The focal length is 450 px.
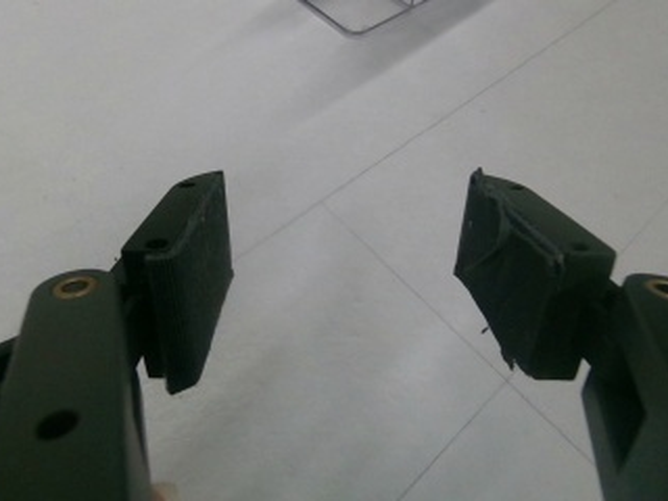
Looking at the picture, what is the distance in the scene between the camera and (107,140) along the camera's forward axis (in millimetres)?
188

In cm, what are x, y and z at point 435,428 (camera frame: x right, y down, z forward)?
(3.2, 5.6, 14.3)

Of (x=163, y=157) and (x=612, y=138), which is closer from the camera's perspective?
(x=163, y=157)

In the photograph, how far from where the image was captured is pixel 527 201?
9.8 cm

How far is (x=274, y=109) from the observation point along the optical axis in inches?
8.15

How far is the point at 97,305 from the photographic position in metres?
0.071

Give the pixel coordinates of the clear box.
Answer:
(364, 13)

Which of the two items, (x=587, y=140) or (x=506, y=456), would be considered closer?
(x=506, y=456)

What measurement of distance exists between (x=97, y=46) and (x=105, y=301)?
0.199 m

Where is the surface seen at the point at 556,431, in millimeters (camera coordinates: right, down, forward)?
(70, 57, 146)

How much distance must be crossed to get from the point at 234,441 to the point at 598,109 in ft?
0.710

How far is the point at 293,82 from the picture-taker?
21.7 cm

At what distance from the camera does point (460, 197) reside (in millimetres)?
189

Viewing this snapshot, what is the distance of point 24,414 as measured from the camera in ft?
0.172

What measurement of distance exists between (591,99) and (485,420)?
0.168 m

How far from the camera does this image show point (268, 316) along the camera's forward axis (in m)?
0.156

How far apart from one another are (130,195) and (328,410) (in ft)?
0.367
